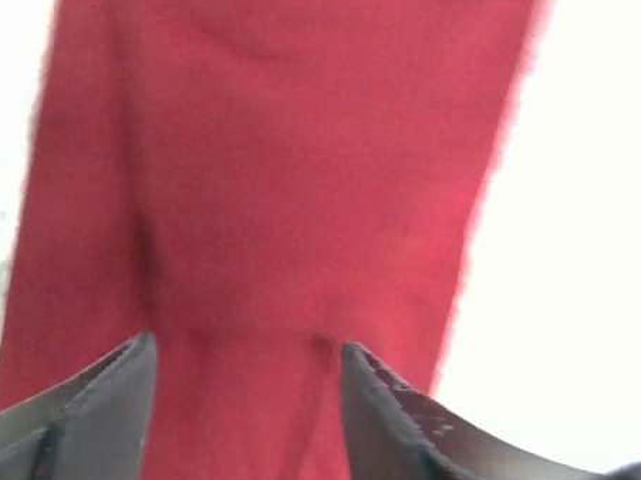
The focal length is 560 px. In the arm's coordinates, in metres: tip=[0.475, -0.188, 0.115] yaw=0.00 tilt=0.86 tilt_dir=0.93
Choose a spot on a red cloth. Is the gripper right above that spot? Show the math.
Red cloth: pixel (267, 122)
Spot straight below the gripper: (130, 290)
Gap right in the picture ≈ 0.058 m
Gap up in the picture ≈ 0.065 m
Picture right, in the arm's axes = (cos(yaw), sin(yaw)) = (cos(0.00), sin(0.00)) = (1.000, 0.000)
Picture up, in the arm's axes = (-sin(yaw), cos(yaw)) = (0.000, 1.000)
Move = gap right · picture right + gap up · picture up = 0.058 · (1.000, 0.000) + 0.065 · (0.000, 1.000) = (0.058, 0.065) m
New position = tip + move = (0.475, -0.188) + (0.058, 0.065) = (0.533, -0.123) m
Distance to move = √(0.058² + 0.065²) = 0.087 m
Lined up (within 0.02 m)? 0.087 ≥ 0.02, so no
